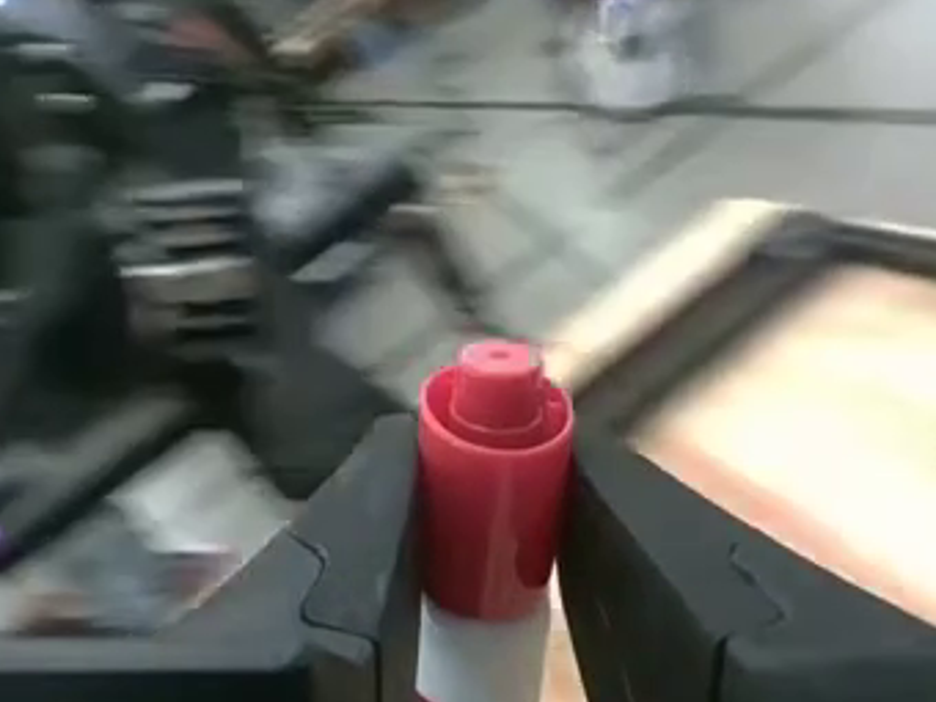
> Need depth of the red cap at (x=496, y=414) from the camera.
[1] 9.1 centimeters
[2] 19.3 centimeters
[1] 9.1 centimeters
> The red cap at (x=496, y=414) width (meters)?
0.015 meters
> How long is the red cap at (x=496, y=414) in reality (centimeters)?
2.9 centimeters
